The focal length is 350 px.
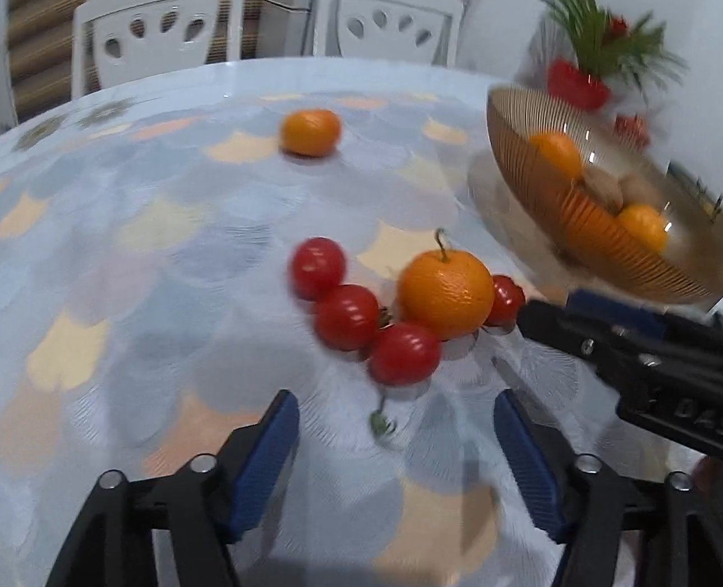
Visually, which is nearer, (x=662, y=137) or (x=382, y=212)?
(x=382, y=212)

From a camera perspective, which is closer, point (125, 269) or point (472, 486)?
point (472, 486)

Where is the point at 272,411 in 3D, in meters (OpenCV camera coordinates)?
(-0.027, 0.035, 0.098)

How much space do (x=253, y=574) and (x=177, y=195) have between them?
0.21 metres

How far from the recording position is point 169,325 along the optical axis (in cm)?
14.4

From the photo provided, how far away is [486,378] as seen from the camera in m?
0.16

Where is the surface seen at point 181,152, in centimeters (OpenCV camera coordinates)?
(-13.6, -10.4, 21.8)

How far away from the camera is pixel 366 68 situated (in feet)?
1.50

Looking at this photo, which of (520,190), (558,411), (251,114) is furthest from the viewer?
(251,114)

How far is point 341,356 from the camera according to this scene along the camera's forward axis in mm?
152

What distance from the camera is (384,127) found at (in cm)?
29.0

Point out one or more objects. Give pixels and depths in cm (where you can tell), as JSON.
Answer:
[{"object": "stem", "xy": [443, 252], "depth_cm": 15.2}, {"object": "amber glass bowl", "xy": [514, 123]}]

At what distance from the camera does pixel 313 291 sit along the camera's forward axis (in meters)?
0.15

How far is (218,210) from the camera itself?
0.19 m

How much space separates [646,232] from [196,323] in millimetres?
323

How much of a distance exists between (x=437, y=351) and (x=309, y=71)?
442 millimetres

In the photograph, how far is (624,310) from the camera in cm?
14.0

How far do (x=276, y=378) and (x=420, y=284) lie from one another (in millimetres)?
72
